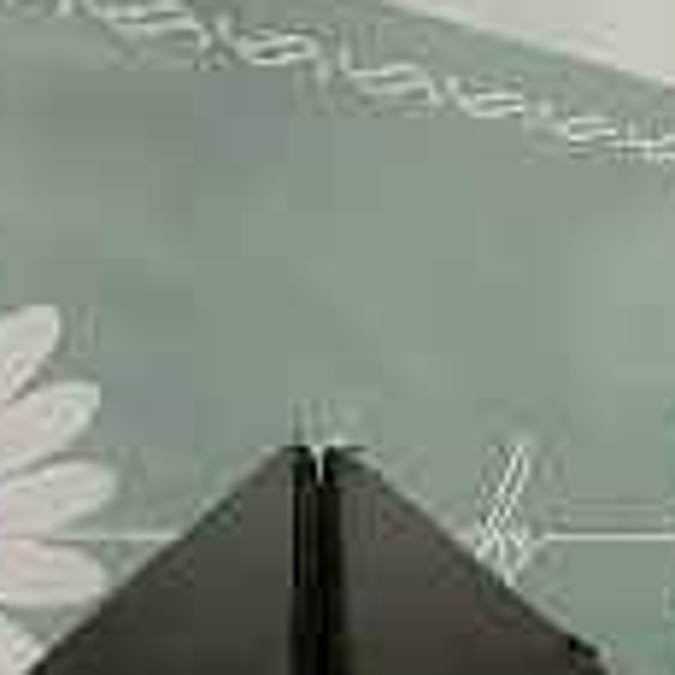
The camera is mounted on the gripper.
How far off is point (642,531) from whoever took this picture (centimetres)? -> 41.3 centimetres.
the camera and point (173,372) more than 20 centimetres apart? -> Yes.
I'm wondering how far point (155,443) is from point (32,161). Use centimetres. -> 6.8 centimetres.
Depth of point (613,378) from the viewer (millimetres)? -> 403 millimetres.
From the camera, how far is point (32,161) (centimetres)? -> 29.4 centimetres.
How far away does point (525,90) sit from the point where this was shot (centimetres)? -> 37.8 centimetres.
